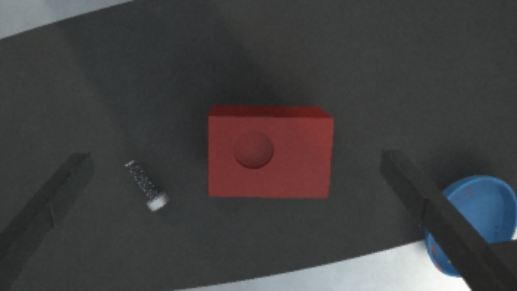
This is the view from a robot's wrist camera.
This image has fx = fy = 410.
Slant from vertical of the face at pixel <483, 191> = 90 deg
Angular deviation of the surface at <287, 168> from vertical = 90 deg
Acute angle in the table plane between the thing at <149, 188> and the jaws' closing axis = 57 deg
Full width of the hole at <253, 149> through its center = 22 mm
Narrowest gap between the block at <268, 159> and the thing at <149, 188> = 33 mm
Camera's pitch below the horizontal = 76 deg
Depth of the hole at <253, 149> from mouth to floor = 4 mm
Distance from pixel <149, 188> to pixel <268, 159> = 88 mm
